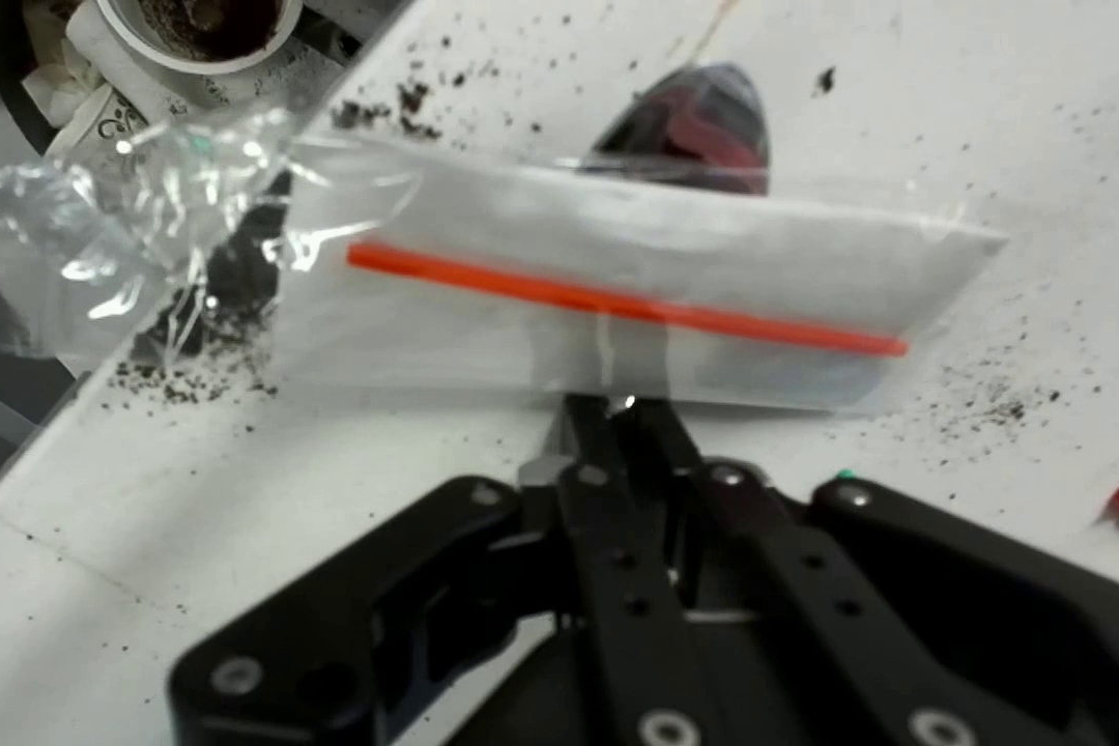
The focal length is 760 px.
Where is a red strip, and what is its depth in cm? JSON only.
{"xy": [379, 257], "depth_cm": 13.3}
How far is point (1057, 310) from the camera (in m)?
0.175
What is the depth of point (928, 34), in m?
0.145
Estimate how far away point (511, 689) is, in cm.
8.5
